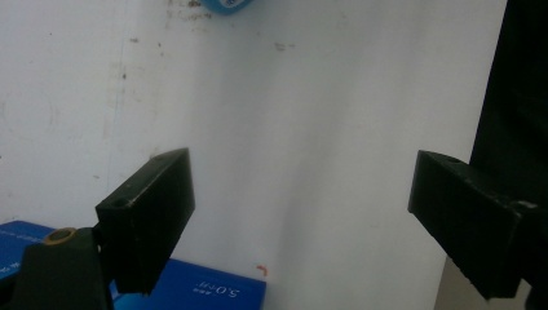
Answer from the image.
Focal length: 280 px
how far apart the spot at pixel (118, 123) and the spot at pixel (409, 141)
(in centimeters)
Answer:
24.6
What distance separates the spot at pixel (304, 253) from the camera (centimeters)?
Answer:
23.7
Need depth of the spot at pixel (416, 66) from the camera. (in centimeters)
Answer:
21.7
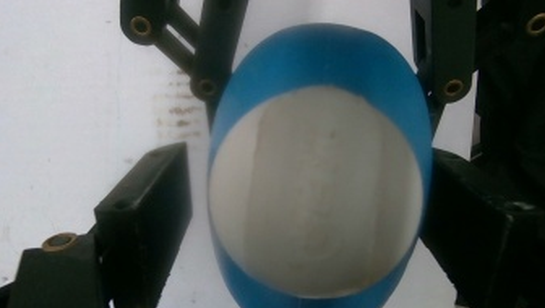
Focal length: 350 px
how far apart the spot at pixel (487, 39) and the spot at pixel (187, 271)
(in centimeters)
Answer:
28.8
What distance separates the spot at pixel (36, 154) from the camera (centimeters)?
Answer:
32.2
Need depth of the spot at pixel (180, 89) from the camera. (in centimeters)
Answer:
30.5
